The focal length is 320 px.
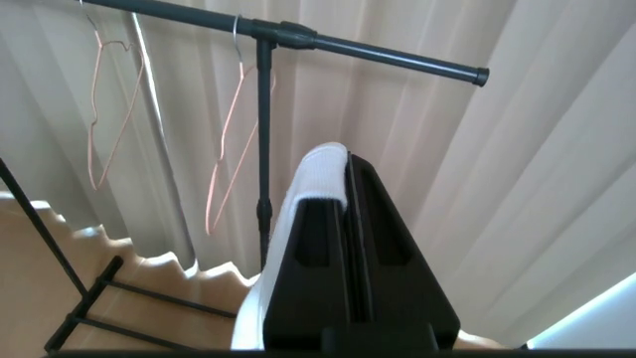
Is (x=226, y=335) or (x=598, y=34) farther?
(x=226, y=335)

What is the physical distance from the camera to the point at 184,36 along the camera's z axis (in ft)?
2.48

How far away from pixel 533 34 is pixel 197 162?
0.92 metres

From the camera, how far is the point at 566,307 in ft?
3.60

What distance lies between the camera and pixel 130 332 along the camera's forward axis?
4.113ft

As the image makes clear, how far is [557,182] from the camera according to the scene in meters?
0.77

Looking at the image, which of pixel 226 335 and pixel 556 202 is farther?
pixel 226 335

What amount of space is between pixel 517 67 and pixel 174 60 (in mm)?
764

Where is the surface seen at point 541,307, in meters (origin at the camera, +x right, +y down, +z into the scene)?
(0.790, 0.450, 1.134)

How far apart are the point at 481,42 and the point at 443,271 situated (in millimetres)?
788

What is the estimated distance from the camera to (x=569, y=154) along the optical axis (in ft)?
2.33

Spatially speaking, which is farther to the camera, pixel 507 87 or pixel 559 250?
pixel 559 250

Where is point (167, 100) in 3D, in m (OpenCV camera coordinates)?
(-0.409, -0.216, 0.887)

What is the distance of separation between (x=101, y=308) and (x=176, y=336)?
341 millimetres

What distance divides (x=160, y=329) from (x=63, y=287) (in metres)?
0.48

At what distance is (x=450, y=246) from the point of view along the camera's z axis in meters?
1.02

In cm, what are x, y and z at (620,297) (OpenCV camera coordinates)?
(91.0, 35.3, 96.7)

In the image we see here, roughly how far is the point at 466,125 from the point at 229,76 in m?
0.56

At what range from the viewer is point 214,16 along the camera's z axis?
17.12 inches

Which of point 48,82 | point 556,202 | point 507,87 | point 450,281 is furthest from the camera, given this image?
point 450,281

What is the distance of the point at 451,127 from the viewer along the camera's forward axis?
2.418 ft

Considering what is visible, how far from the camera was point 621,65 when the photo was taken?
563 millimetres

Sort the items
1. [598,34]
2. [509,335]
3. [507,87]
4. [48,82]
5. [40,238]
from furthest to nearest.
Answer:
[40,238] > [509,335] > [48,82] > [507,87] > [598,34]
